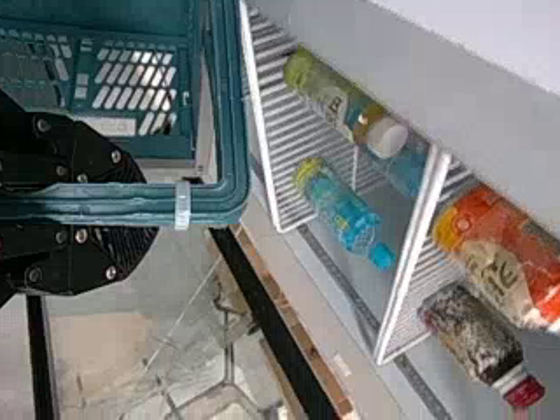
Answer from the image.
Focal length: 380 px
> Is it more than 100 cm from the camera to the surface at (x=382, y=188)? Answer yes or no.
No
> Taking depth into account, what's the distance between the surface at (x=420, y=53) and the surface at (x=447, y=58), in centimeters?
1.3 cm
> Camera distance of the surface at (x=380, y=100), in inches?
7.1 in
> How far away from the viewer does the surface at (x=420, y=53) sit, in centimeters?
14.6 cm
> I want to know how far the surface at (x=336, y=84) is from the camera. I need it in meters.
0.420 m
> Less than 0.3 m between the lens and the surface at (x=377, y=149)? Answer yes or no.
No
